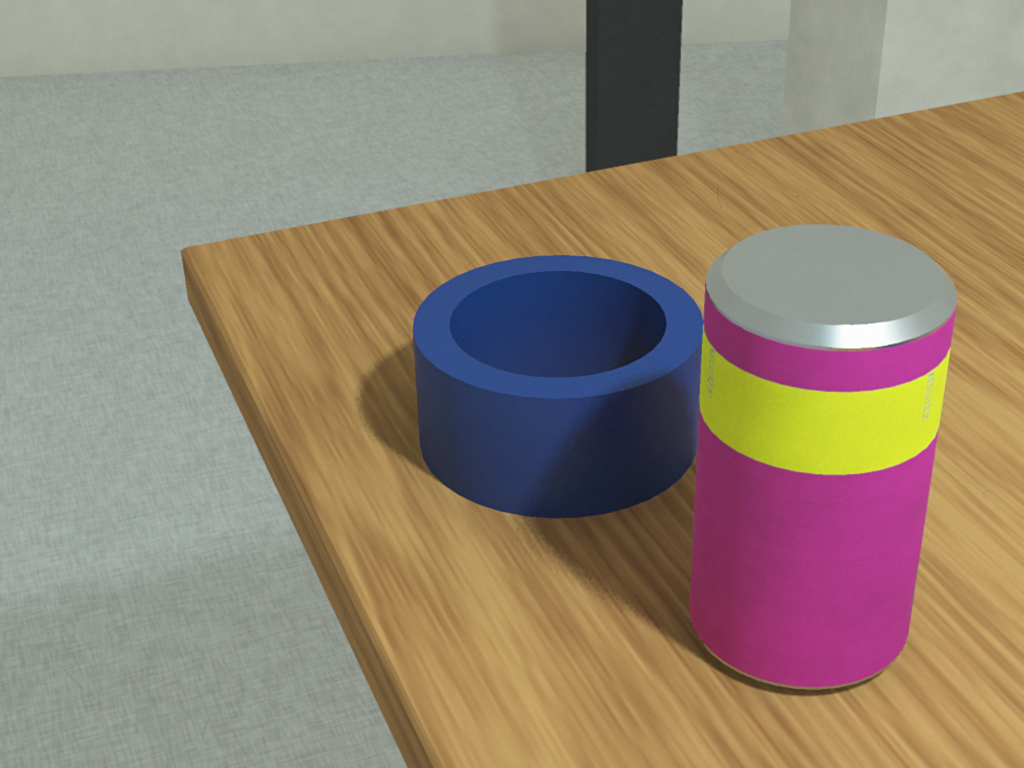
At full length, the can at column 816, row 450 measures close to 5.2 inches.
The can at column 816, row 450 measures 2.5 inches across.
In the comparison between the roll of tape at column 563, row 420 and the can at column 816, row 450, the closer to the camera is the can.
